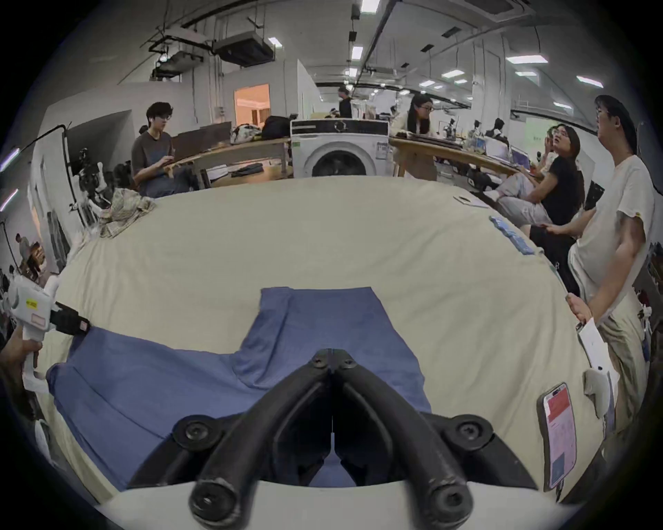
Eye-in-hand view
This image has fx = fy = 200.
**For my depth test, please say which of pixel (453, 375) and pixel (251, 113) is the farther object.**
Pixel (251, 113)

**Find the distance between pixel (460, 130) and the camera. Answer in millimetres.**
4208 mm

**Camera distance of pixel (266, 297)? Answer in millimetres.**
251 mm

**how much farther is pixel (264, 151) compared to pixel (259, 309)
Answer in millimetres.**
841 mm

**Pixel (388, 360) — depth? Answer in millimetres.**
185 mm

